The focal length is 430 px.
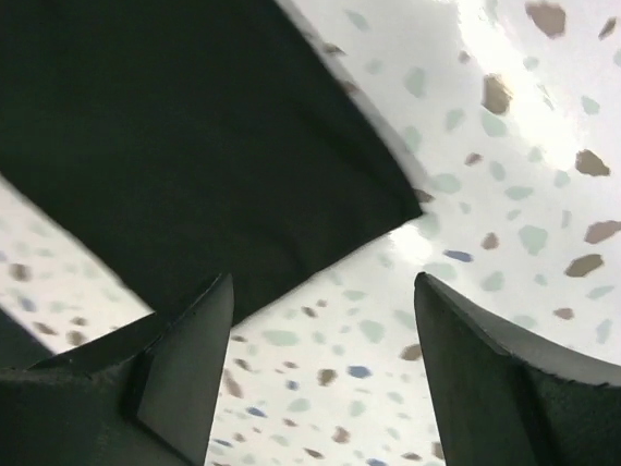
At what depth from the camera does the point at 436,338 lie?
0.399ft

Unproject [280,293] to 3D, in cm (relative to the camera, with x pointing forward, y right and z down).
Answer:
(29.5, -2.0, 4.1)

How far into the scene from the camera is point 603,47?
192 millimetres

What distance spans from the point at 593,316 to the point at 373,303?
0.437ft

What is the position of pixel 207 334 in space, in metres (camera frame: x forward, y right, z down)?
(0.116, -0.028, 0.027)

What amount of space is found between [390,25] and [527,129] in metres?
0.088

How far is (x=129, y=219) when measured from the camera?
0.290 m

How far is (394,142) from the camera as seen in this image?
234 mm

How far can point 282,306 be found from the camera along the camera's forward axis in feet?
0.993

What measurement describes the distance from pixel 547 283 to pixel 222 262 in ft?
0.665

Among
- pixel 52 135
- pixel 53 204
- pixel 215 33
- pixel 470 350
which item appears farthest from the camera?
pixel 53 204

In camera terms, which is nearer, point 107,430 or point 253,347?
point 107,430

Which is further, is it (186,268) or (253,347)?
(253,347)

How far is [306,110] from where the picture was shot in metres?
0.233

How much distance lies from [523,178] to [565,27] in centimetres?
7.4

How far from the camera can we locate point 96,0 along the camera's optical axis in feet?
0.751

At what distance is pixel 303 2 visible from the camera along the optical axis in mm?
215

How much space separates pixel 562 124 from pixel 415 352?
0.170 meters

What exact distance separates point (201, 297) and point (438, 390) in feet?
0.232

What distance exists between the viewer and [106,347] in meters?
0.084

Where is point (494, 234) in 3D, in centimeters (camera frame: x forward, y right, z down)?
(24.3, 10.6, 0.1)

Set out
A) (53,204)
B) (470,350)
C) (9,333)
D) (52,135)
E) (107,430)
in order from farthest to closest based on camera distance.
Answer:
(9,333)
(53,204)
(52,135)
(470,350)
(107,430)
